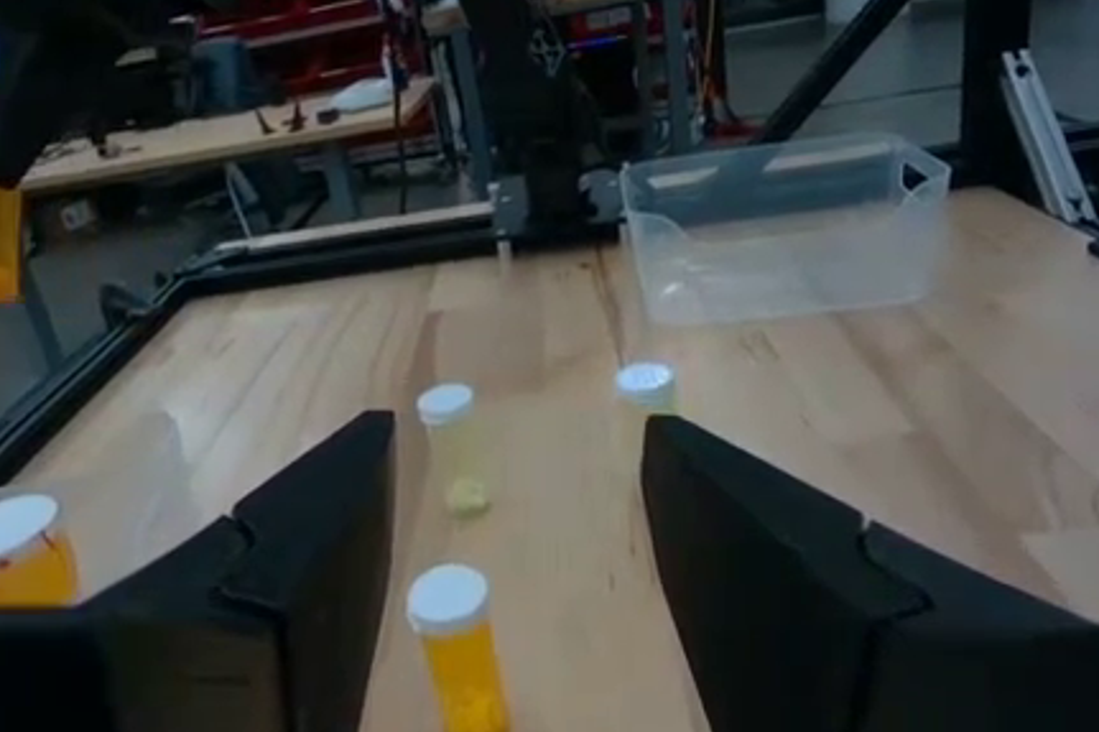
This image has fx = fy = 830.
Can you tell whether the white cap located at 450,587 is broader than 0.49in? yes
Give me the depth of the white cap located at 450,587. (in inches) ~10.6in
